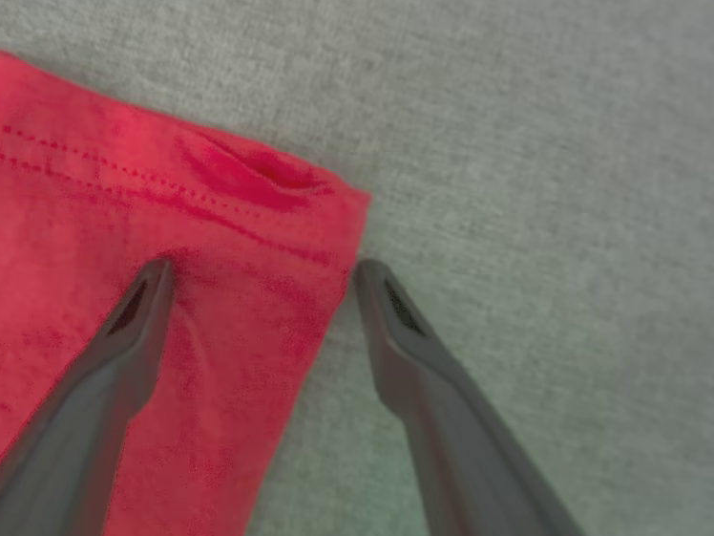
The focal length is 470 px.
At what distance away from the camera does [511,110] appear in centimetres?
11.6

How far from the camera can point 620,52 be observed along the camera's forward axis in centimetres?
12.1

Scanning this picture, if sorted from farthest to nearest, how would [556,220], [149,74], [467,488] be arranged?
1. [556,220]
2. [149,74]
3. [467,488]

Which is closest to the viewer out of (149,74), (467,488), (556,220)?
(467,488)

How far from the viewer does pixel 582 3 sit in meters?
0.119

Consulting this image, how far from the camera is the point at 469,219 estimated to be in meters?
0.113

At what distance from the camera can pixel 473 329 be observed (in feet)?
0.372

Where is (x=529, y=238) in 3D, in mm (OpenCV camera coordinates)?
(39, -7, 117)

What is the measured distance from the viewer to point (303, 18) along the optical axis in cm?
10.5

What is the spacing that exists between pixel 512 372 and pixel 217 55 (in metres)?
0.099

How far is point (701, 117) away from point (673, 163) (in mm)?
14

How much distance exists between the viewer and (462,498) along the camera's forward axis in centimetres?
6.7

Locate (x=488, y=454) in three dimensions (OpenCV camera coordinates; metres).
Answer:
(0.018, 0.026, 0.071)

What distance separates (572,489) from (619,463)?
1.2 centimetres

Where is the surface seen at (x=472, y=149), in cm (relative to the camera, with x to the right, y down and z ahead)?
(2.6, -2.8, 11.4)

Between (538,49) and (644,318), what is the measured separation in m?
0.068

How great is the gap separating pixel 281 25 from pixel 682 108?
99mm

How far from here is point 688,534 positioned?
0.124m

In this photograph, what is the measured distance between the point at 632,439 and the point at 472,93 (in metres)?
0.088

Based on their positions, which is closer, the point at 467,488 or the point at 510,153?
the point at 467,488

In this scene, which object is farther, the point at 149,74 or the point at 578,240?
the point at 578,240

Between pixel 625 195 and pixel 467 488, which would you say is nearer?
pixel 467 488

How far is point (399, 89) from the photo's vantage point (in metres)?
0.110
